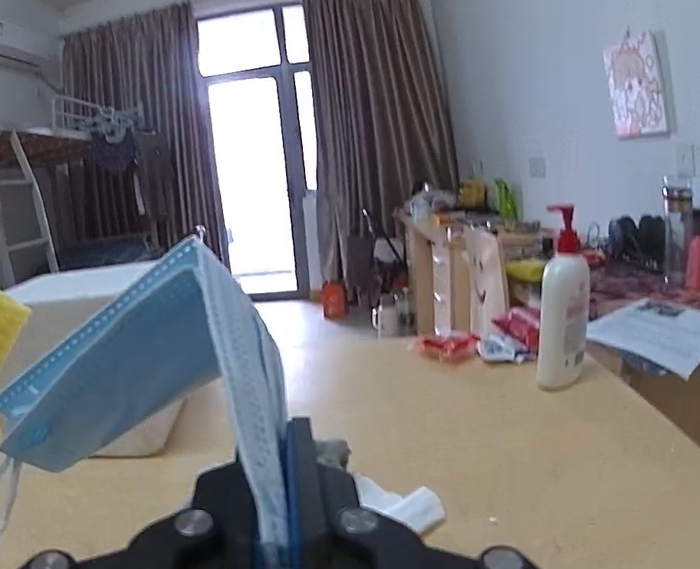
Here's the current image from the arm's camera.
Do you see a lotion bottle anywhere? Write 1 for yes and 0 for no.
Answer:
1
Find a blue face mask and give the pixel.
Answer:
(134,346)
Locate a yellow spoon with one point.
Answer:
not in this picture
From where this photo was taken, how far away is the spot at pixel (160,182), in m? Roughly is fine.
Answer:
3.5
